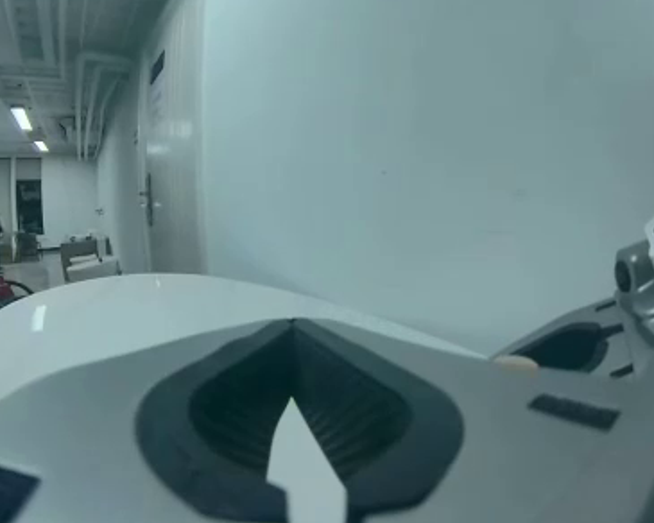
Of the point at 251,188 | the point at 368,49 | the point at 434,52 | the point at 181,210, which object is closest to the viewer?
the point at 434,52

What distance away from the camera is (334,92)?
1.569 feet

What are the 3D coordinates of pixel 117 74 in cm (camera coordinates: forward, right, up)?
(180.8, -214.4, 182.0)

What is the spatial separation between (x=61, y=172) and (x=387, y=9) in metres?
4.369

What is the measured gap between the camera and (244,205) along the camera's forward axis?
75.7 centimetres

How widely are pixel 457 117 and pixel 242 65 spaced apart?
0.722 m

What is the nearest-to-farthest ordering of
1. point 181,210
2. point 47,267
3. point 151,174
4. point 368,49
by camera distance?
point 368,49
point 181,210
point 151,174
point 47,267

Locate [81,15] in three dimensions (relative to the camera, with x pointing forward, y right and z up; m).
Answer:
(0.877, -1.682, 1.600)

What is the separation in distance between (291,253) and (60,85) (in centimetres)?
349.1

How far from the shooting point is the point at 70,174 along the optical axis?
2.613 m

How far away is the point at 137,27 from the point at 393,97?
228.3 centimetres

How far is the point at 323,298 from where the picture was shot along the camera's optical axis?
57.6cm

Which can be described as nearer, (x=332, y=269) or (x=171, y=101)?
(x=332, y=269)

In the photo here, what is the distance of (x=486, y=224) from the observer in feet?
1.147

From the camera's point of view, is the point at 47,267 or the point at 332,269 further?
the point at 47,267

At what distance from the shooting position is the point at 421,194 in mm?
404

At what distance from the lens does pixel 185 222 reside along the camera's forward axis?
45.04 inches

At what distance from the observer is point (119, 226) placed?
2483 millimetres

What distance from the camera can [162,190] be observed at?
1.413 m

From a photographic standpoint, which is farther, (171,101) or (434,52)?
(171,101)

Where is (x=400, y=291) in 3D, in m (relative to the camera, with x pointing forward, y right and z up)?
(0.456, 0.121, -0.050)

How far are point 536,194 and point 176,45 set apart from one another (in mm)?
1784

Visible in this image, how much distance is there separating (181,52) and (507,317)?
1.724m
